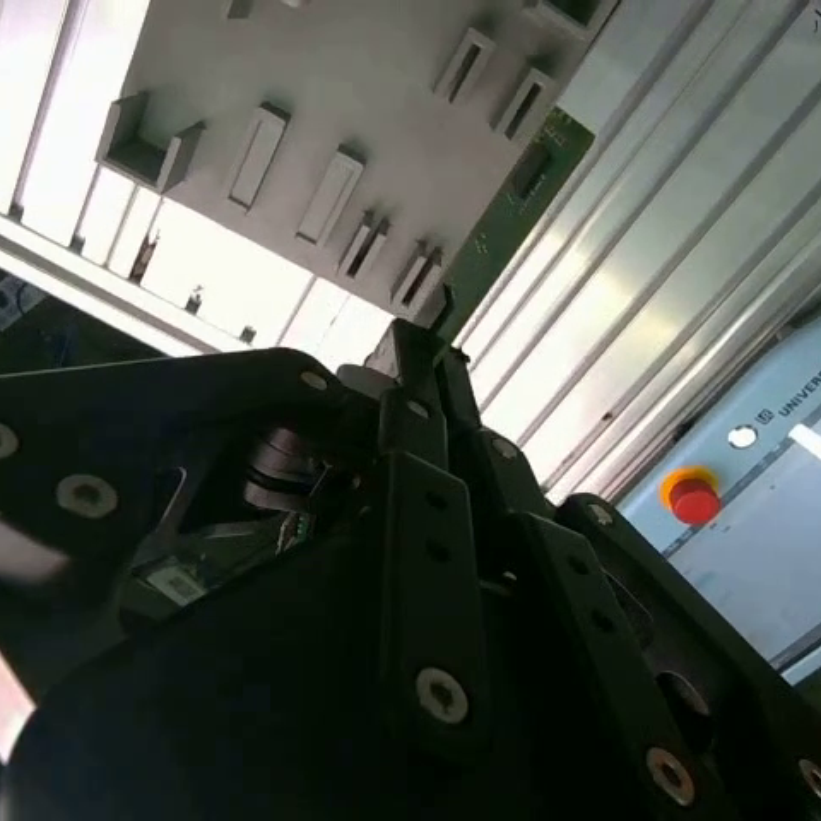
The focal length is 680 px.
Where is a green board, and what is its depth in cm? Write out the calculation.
Pixel: (553, 154)
Endpoints: (441, 321), (576, 121)
Size in the image = sqrt((576 - 441)^2 + (321 - 121)^2) = 241 px
Physical size ≈ 5.5 cm
Distance from the camera = focal length * physical size / size in the image = 680 * 5.5 / 241 = 15.5 cm
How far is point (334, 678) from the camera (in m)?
0.070
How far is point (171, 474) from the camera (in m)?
0.098
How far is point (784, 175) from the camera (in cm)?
37.5
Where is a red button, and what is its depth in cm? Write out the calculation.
Pixel: (693, 500)
Endpoints: (676, 484), (711, 519)
Size in the image = sqrt((711 - 676)^2 + (519 - 484)^2) = 49 px
Physical size ≈ 3.1 cm
Distance from the camera = focal length * physical size / size in the image = 680 * 3.1 / 49 = 43.0 cm
